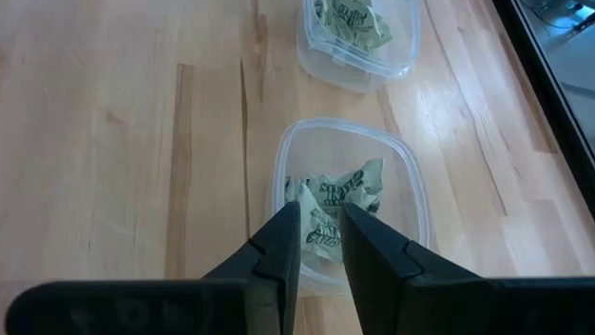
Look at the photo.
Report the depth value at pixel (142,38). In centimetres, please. about 20.5 cm
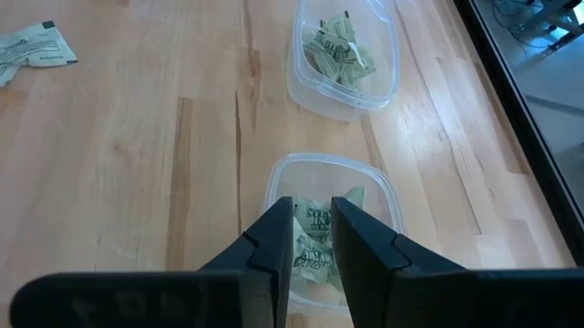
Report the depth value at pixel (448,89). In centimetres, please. about 35.9 cm
